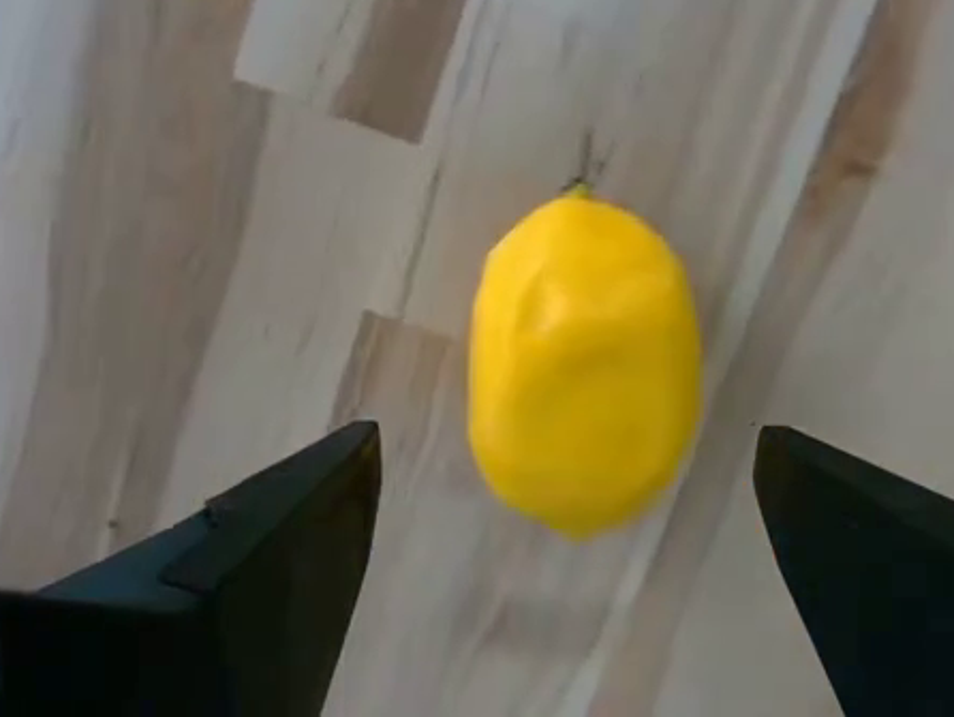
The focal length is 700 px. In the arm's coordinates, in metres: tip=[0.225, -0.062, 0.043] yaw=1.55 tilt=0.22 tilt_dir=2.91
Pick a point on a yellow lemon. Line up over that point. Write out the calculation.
Yellow lemon: at (585, 364)
Spot straight below the gripper: (572, 431)
Gap right in the picture ≈ 0.002 m
Gap up in the picture ≈ 0.012 m
Picture right, in the arm's axes = (cos(yaw), sin(yaw)) = (cos(1.55), sin(1.55)) = (0.021, 1.000)
Picture up, in the arm's axes = (-sin(yaw), cos(yaw)) = (-1.000, 0.021)
Move = gap right × picture right + gap up × picture up = 0.002 × (0.021, 1.000) + 0.012 × (-1.000, 0.021) = (-0.012, 0.002) m
Goal = tip + move = (0.225, -0.062) + (-0.012, 0.002) = (0.213, -0.060) m
Distance to move = √((-0.012)² + 0.002²) = 0.012 m
Lined up before the move (within 0.02 m)? 0.012 < 0.02, so yes
